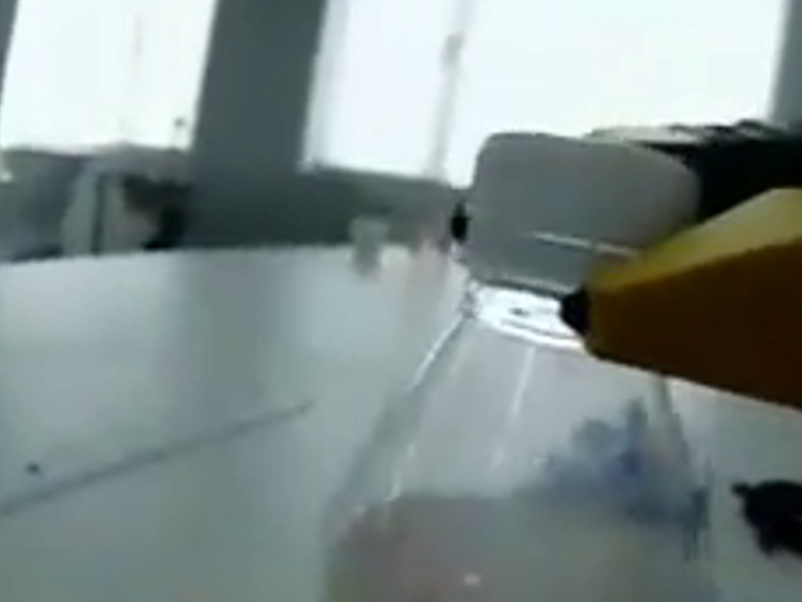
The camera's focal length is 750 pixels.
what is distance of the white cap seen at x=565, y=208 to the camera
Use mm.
85 mm
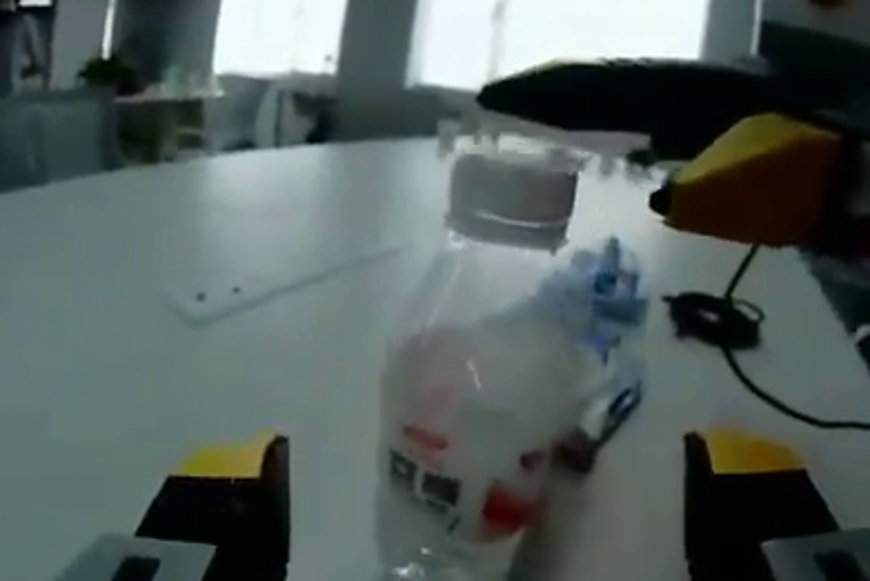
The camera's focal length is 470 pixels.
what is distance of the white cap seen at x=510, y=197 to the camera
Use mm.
108 mm
